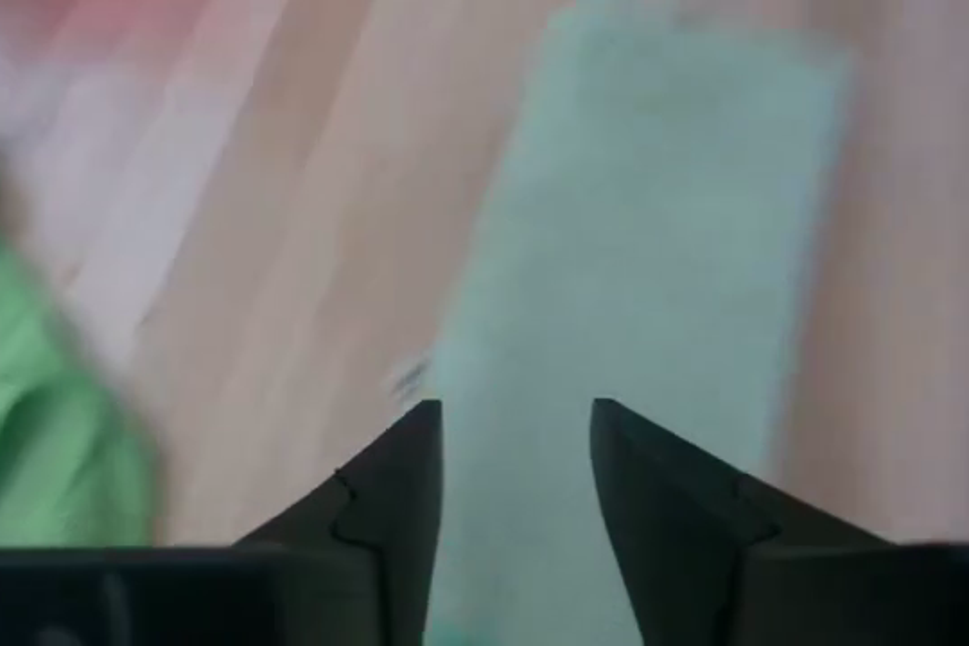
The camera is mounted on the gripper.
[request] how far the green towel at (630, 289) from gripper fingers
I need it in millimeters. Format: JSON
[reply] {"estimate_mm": 100}
